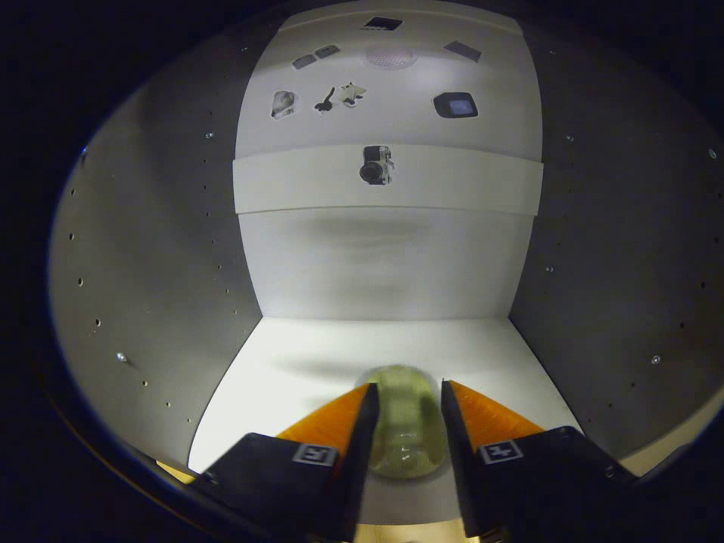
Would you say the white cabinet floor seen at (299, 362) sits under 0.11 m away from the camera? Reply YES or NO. NO
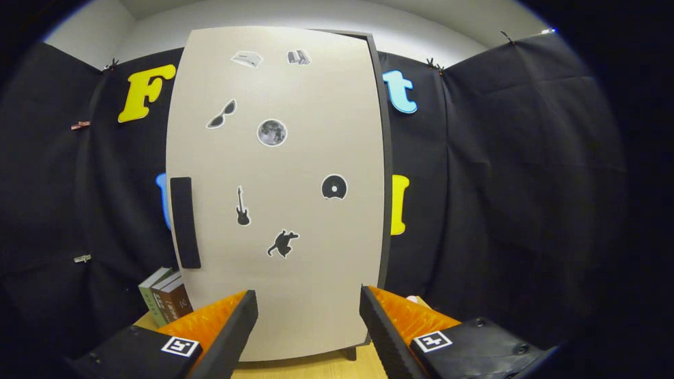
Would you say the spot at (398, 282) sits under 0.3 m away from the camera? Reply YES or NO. NO
